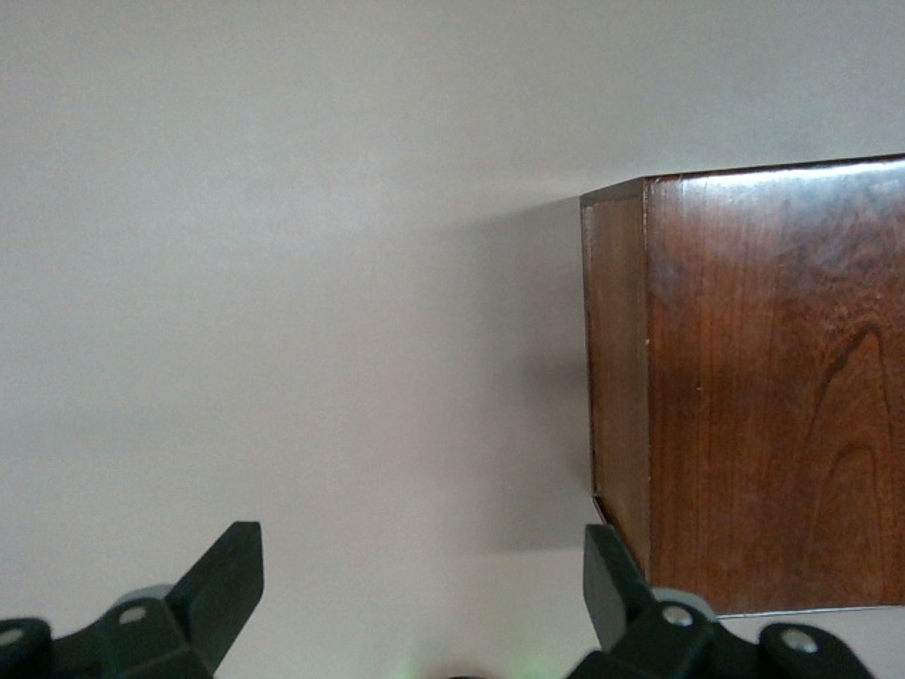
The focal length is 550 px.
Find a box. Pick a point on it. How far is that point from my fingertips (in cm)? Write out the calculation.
Where the fingertips would meet: pixel (422, 552), depth ≈ 16.4 cm
Box: pixel (764, 382), depth ≈ 39.4 cm
Ahead = object depth - fingertip depth = 39.4 - 16.4 = 23.0 cm
Right of the fingertips ≈ 23.2 cm
Down from the fingertips ≈ -3.5 cm
Total distance = sqrt(ahead^2 + right^2 + down^2) = sqrt(23.0^2 + 23.2^2 + (-3.5)^2) = 32.9 cm
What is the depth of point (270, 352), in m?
0.618
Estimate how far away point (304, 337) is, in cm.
61.4
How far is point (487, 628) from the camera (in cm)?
68.2
